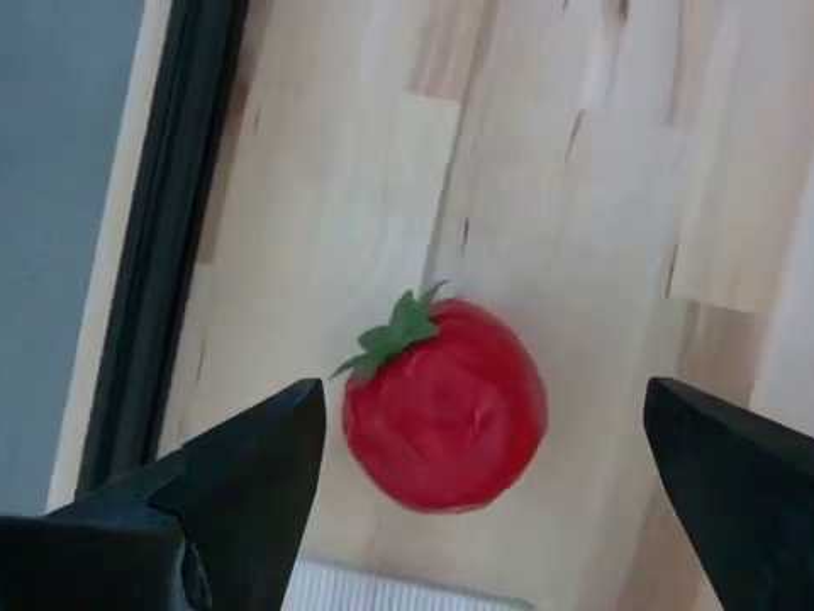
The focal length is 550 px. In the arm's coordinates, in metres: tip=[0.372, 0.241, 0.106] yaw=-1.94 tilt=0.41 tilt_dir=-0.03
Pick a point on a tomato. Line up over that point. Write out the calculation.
Tomato: at (446, 391)
Where the gripper would land: (495, 383)
Error right in the image ≈ -0.013 m
Error up in the image ≈ -0.002 m
Image right, in the arm's axes = (cos(yaw), sin(yaw)) = (cos(-1.94), sin(-1.94)) = (-0.361, -0.933)
Image up, in the arm's axes = (-sin(yaw), cos(yaw)) = (0.933, -0.361)
Move = error right × image right + error up × image up = -0.013 × (-0.361, -0.933) + (-0.002) × (0.933, -0.361) = (0.003, 0.013) m
Goal = tip + move = (0.372, 0.241) + (0.003, 0.013) = (0.375, 0.254) m
Distance to move = √(0.003² + 0.013²) = 0.013 m
Lined up before moving (within 0.02 m)? 0.013 < 0.02, so yes
